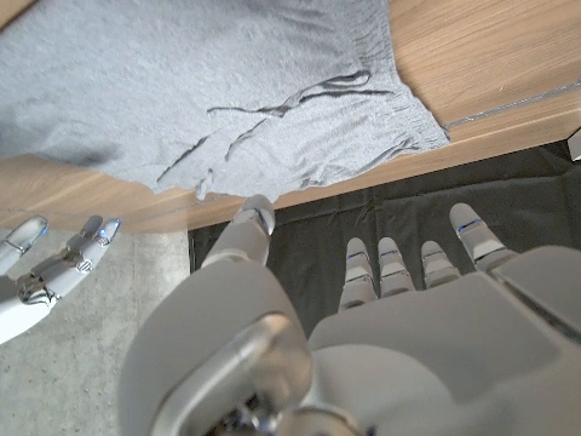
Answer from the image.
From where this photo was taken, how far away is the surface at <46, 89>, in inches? 10.6
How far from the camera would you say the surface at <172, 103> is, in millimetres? 304
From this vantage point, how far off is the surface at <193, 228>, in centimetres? 114.0
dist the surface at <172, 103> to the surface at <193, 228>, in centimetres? 89.1
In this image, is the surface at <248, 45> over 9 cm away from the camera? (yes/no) Yes
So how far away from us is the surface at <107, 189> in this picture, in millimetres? 589
